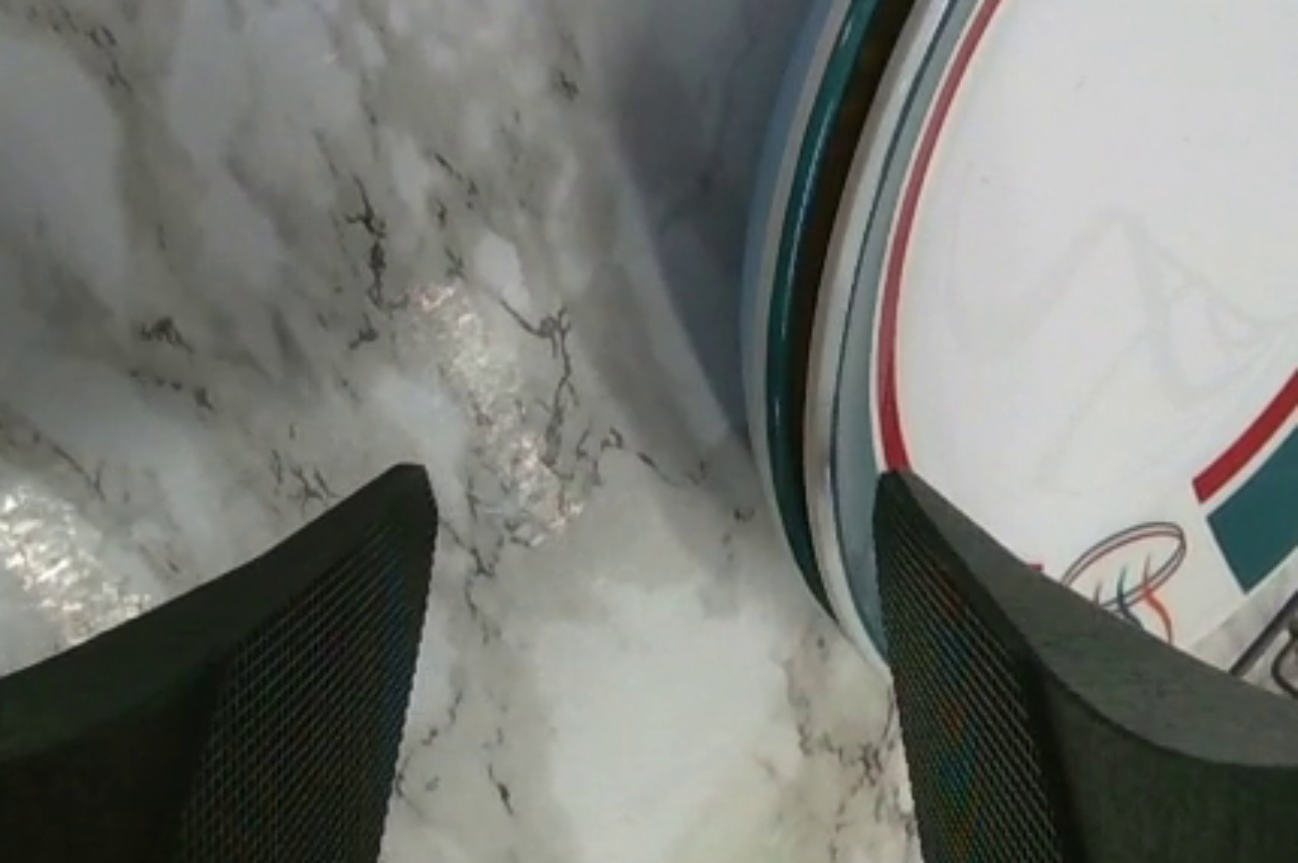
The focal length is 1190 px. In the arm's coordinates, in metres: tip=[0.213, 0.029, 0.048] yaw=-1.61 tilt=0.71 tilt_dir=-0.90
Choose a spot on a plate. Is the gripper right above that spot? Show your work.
Plate: pixel (1208, 131)
Where the gripper would land: (523, 379)
Gap right in the image ≈ 0.125 m
Gap up in the image ≈ 0.025 m
Image right, in the arm's axes = (cos(yaw), sin(yaw)) = (cos(-1.61), sin(-1.61)) = (-0.039, -0.999)
Image up, in the arm's axes = (-sin(yaw), cos(yaw)) = (0.999, -0.039)
Move = gap right × image right + gap up × image up = 0.125 × (-0.039, -0.999) + 0.025 × (0.999, -0.039) = (0.020, -0.126) m
New position = tip + move = (0.213, 0.029) + (0.020, -0.126) = (0.233, -0.097) m
Distance to move = √(0.020² + (-0.126)²) = 0.128 m
Lined up (within 0.02 m)? 0.128 ≥ 0.02, so no
